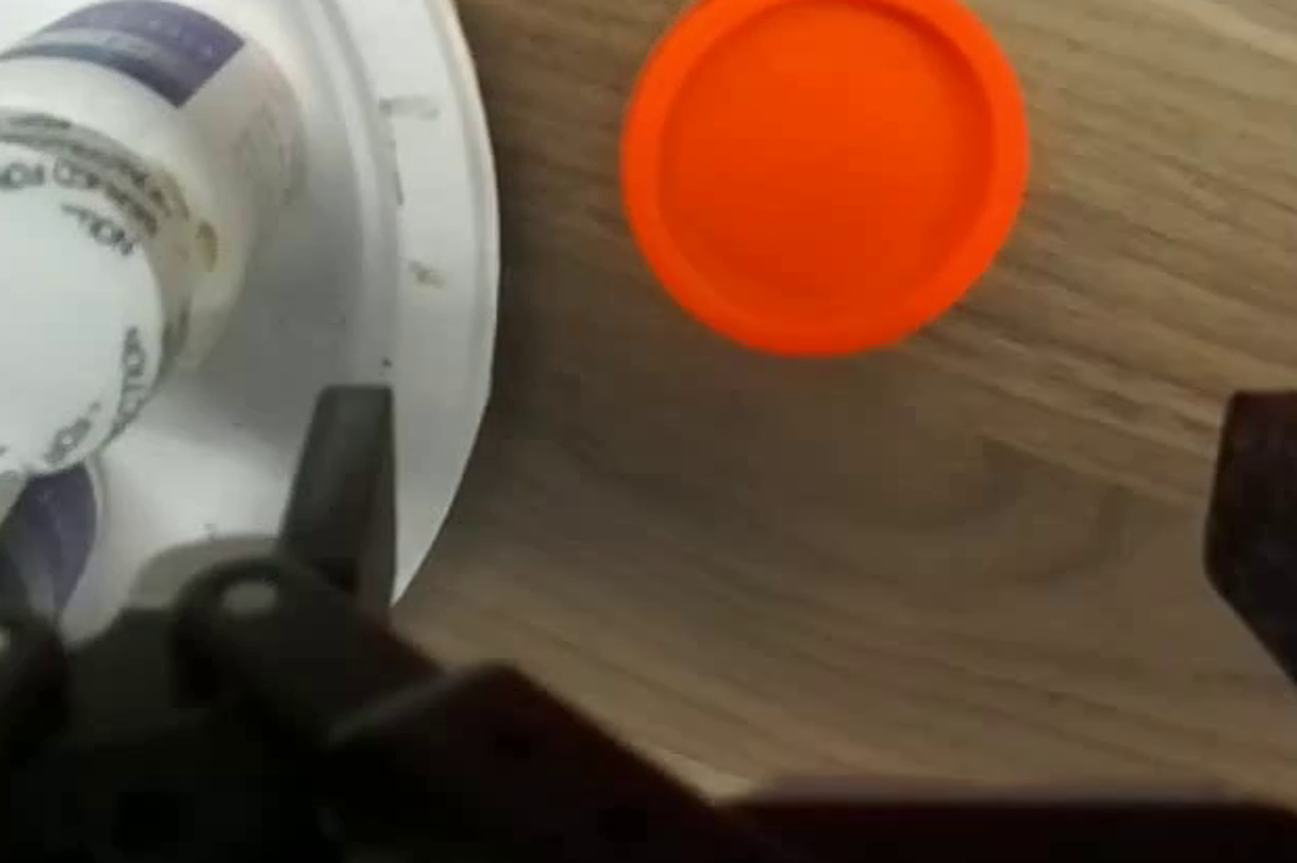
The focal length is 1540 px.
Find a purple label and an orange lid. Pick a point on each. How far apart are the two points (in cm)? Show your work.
Purple label: at (137, 36), depth ~ 20.8 cm
Orange lid: at (824, 114), depth ~ 19.6 cm
Gap in the image plane ~ 9.2 cm
Depth gap = 20.8 - 19.6 = 1.2 cm
Distance = sqrt(gap in the image plane**2 + depth gap**2) = sqrt(9.2**2 + 1.2**2) = 9.3 cm
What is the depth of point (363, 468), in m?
0.136
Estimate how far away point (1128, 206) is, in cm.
25.3
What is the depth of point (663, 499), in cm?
26.8
